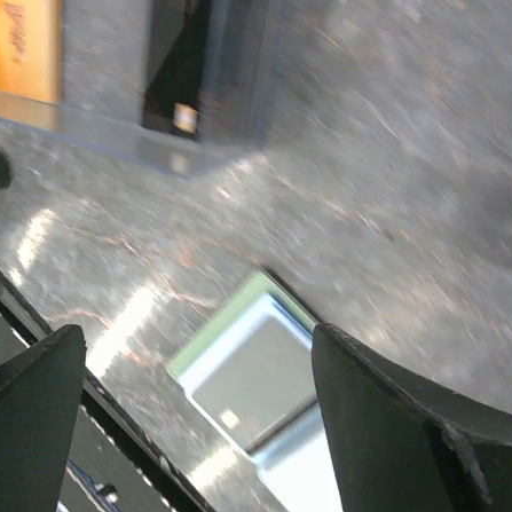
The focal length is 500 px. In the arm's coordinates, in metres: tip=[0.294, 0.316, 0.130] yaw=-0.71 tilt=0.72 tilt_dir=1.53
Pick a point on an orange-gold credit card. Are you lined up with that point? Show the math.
Orange-gold credit card: at (24, 22)
Where the gripper would land, going straight down: (315, 240)
Error right in the picture ≈ -0.184 m
Error up in the picture ≈ 0.111 m
Picture right, in the arm's axes = (cos(yaw), sin(yaw)) = (cos(-0.71), sin(-0.71)) = (0.758, -0.652)
Picture up, in the arm's axes = (-sin(yaw), cos(yaw)) = (0.652, 0.758)
Move = error right × picture right + error up × picture up = -0.184 × (0.758, -0.652) + 0.111 × (0.652, 0.758) = (-0.067, 0.204) m
Target = tip + move = (0.294, 0.316) + (-0.067, 0.204) = (0.227, 0.520) m
Length of the move = √((-0.067)² + 0.204²) = 0.215 m
Lined up (within 0.02 m)? 0.215 ≥ 0.02, so no
